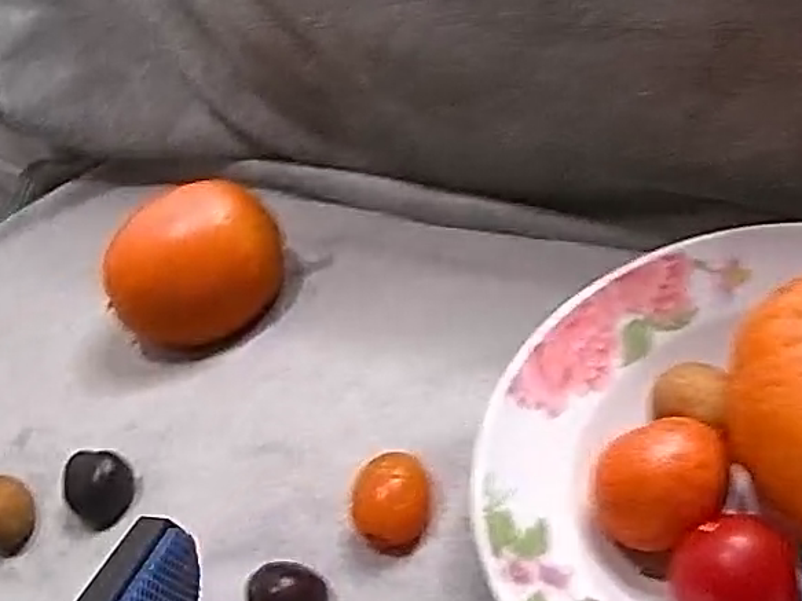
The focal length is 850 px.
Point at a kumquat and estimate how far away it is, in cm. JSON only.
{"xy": [391, 499], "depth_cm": 23.5}
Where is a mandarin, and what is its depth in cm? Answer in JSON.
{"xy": [659, 486], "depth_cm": 20.1}
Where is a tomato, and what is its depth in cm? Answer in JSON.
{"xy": [735, 586], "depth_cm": 18.0}
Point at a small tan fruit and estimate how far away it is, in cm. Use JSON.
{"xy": [691, 389], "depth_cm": 23.2}
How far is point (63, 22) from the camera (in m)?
0.408
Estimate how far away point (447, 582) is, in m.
0.229
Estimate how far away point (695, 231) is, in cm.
31.4
